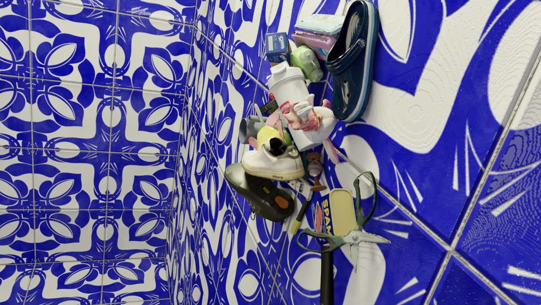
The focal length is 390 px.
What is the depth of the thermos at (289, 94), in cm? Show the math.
Edges: (280, 63), (304, 151)
Actual size across the view ≈ 22.6 cm
Size in the image = √((304 − 280)² + (151 − 63)²) = 91 px
Depth = focal length × actual size ÷ size in the image = 390 × 22.6 ÷ 91 = 96.9 cm
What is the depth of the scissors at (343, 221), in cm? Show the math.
Edges: (296, 243), (375, 178)
Actual size across the view ≈ 20.6 cm
Size in the image = √((375 − 296)² + (243 − 178)²) = 102 px
Depth = focal length × actual size ÷ size in the image = 390 × 20.6 ÷ 102 = 78.8 cm
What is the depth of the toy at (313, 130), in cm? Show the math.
Edges: (280, 108), (337, 156)
Actual size across the view ≈ 16.3 cm
Size in the image = √((337 − 280)² + (156 − 108)²) = 75 px
Depth = focal length × actual size ÷ size in the image = 390 × 16.3 ÷ 75 = 84.8 cm
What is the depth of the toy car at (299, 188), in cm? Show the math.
Edges: (290, 180), (310, 200)
Actual size across the view ≈ 7.5 cm
Size in the image = √((310 − 290)² + (200 − 180)²) = 28 px
Depth = focal length × actual size ÷ size in the image = 390 × 7.5 ÷ 28 = 104.5 cm
